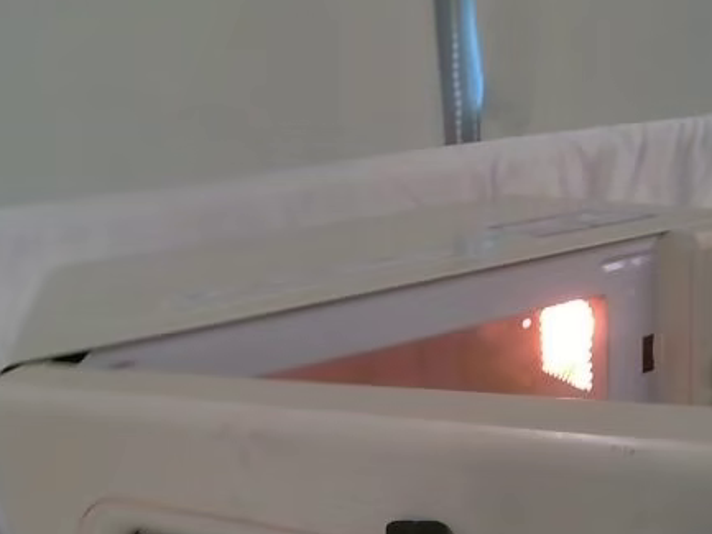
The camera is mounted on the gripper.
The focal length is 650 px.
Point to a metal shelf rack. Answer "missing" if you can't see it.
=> missing
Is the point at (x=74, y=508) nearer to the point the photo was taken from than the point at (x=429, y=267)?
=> yes
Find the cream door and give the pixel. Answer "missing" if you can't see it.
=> (x=536, y=480)
